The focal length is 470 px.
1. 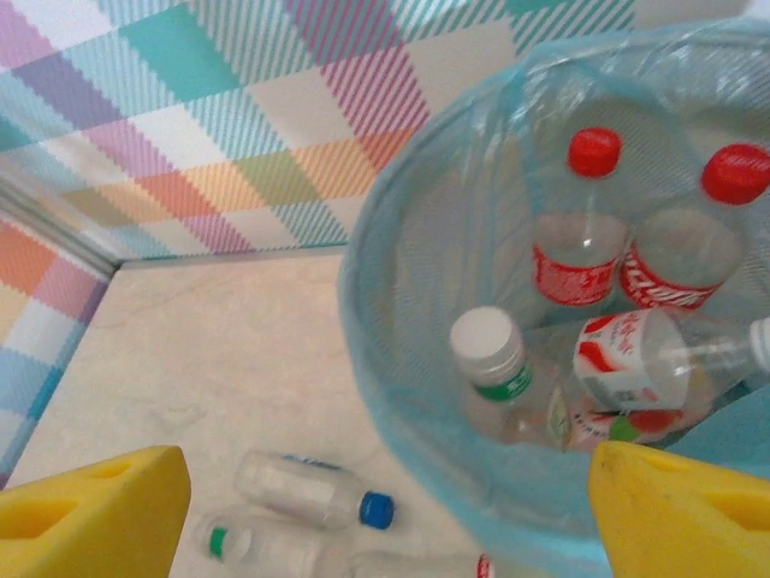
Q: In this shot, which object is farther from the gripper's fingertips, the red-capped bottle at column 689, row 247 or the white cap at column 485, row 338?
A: red-capped bottle
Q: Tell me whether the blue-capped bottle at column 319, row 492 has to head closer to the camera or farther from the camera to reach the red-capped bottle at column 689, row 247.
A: closer
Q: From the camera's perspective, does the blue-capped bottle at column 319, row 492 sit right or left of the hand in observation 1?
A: left
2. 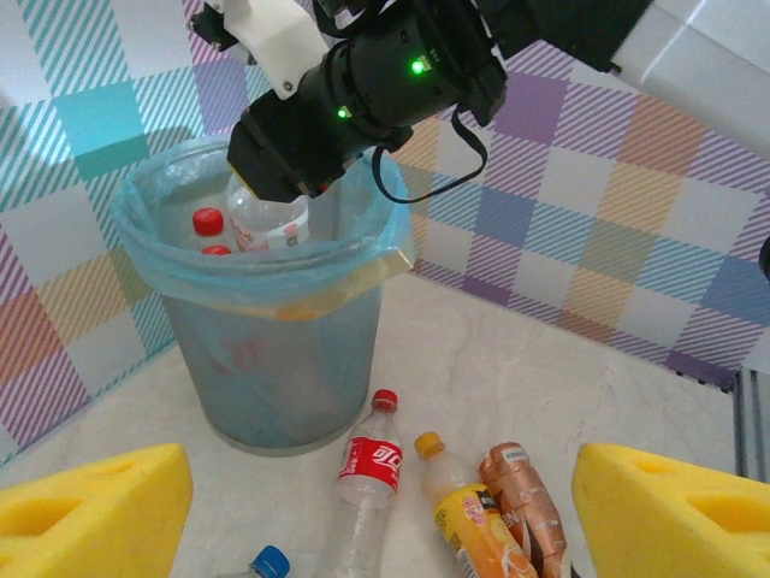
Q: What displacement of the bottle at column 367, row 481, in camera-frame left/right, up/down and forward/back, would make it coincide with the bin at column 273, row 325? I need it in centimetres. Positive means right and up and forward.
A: -7.6, 15.6, -6.8
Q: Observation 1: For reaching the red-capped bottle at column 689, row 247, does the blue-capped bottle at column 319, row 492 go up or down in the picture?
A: up
